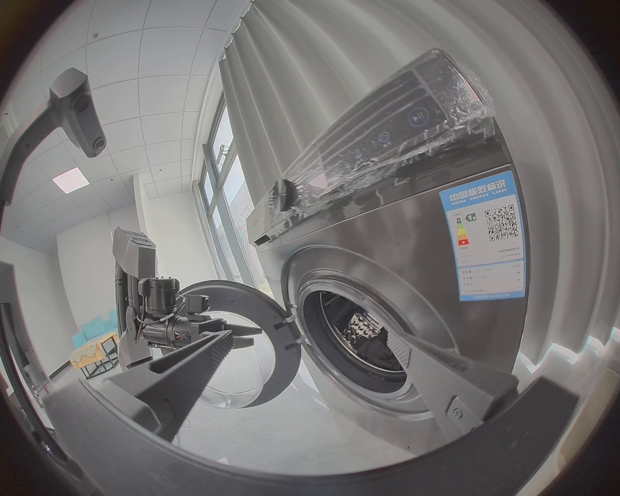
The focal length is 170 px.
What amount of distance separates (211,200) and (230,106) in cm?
229.2

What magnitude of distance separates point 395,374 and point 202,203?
4.219 meters

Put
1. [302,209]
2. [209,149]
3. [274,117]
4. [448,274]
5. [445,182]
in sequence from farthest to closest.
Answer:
[209,149], [274,117], [302,209], [448,274], [445,182]

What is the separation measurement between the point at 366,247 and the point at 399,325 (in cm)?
12.3

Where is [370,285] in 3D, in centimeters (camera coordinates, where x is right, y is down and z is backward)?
(8.5, 5.4, -22.8)

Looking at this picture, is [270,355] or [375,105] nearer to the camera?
[375,105]

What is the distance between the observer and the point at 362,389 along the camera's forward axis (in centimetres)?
33.7

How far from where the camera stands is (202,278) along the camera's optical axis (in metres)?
3.337

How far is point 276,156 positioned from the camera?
86.5cm

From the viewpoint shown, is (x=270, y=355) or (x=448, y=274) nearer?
(x=448, y=274)

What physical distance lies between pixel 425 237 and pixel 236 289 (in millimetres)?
443

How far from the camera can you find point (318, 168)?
0.216 meters

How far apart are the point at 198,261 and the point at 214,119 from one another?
9.326 ft

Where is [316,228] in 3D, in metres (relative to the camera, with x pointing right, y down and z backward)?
(0.010, -0.030, -0.260)

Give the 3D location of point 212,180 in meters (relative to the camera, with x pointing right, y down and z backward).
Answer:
(-1.624, -1.124, -2.432)

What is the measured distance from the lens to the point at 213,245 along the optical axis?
3382 mm

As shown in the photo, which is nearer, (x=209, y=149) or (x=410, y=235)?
(x=410, y=235)

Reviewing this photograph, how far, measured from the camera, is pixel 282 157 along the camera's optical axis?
86.0 cm

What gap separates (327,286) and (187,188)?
177.65 inches

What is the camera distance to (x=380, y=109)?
128mm

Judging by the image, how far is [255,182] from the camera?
1.166m

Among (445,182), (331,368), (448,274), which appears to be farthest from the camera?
(331,368)

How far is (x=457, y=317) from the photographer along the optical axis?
13.5 centimetres
